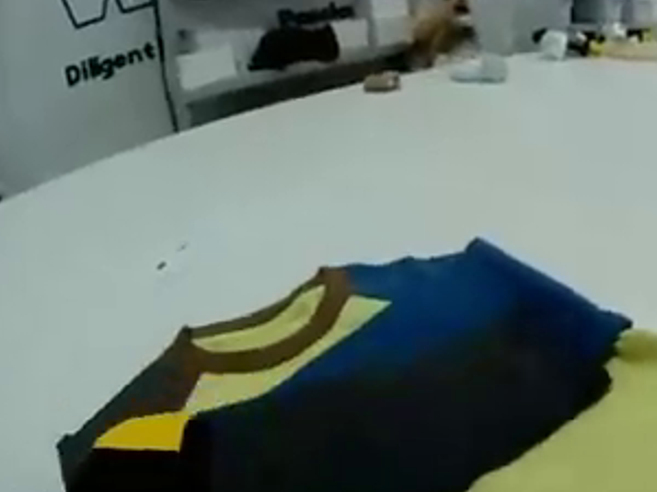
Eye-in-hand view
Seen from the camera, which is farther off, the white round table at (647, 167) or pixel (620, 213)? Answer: the white round table at (647, 167)
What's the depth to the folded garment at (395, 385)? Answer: 24.8 centimetres
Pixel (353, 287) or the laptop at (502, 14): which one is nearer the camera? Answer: pixel (353, 287)
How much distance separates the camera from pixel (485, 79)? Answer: 92.7 centimetres
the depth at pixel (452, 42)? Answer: 192.0 centimetres
